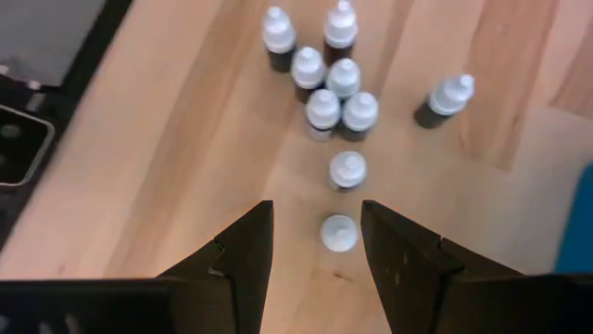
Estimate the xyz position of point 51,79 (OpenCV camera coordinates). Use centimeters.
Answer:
(-17.0, -6.1, 20.9)

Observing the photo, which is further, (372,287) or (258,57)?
(258,57)

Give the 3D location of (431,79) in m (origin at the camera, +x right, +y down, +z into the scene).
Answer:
(0.087, -0.055, 0.190)

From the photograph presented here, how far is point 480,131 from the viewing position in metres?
0.18

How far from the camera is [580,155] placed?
176 millimetres

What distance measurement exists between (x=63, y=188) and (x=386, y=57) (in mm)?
227

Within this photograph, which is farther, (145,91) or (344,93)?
(145,91)

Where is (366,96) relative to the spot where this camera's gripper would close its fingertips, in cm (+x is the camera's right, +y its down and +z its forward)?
(2.4, -5.2, 3.8)

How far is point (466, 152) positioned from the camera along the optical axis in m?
0.18

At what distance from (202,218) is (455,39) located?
19.7 cm

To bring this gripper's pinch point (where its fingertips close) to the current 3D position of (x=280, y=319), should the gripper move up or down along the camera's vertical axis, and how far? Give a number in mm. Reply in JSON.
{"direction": "down", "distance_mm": 69}

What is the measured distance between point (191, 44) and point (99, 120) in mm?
80

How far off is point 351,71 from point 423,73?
6.9cm

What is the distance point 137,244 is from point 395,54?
20.2 centimetres

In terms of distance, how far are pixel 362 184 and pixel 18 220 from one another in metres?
0.22

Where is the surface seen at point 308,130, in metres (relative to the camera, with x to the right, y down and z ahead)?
(0.008, -0.022, 0.185)

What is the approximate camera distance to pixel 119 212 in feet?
0.62

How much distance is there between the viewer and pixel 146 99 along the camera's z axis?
0.20 m

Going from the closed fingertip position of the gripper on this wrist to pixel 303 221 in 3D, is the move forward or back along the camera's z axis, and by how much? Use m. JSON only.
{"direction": "forward", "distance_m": 0.071}

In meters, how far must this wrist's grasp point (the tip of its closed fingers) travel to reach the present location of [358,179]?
0.04

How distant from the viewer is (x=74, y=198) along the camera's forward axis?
0.19 metres

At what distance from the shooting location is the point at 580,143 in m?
0.18

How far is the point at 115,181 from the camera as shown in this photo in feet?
0.63

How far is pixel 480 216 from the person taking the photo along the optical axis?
0.569ft
